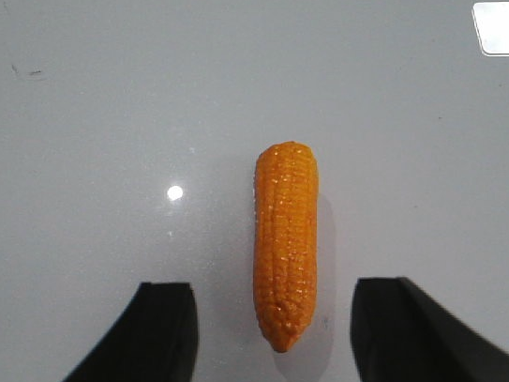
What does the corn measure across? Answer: 3.7 cm
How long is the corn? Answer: 13.4 cm
